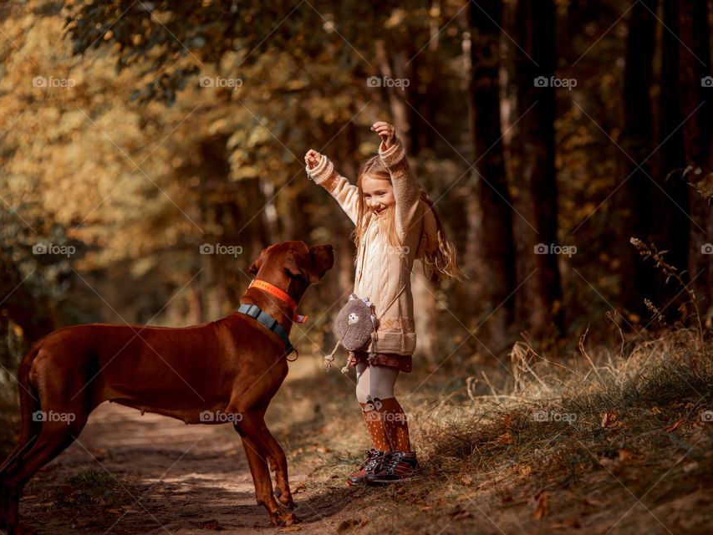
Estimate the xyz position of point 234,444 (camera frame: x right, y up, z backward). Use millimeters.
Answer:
(-1352, -1960, -8350)

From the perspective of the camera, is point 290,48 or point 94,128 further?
point 94,128

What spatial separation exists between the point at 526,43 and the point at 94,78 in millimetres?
9535

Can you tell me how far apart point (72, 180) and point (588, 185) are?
12748 mm

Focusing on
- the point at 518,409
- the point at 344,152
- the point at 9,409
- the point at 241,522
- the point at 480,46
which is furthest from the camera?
the point at 344,152

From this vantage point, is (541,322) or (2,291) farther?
(2,291)

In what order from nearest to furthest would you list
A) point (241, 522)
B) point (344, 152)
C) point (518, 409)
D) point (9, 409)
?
point (241, 522)
point (518, 409)
point (9, 409)
point (344, 152)

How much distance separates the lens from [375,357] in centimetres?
468

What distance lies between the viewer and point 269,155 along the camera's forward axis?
13903 mm

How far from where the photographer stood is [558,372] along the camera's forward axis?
21.7ft

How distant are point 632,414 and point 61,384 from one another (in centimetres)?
332

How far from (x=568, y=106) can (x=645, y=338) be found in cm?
1155

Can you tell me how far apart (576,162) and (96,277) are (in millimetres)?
29333

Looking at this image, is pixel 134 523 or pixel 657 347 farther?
pixel 657 347

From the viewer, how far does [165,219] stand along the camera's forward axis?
22.3 meters

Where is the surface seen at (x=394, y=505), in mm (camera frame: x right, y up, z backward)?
(220, -1362, -4293)

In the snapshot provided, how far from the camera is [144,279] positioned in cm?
3946

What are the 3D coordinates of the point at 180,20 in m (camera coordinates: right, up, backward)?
(-2.09, 2.94, -8.98)

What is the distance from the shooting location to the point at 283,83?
14.0 metres

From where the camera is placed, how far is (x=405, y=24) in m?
11.2

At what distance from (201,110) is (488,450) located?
13.5m

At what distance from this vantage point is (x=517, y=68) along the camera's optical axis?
899cm

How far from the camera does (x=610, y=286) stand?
11.2 metres
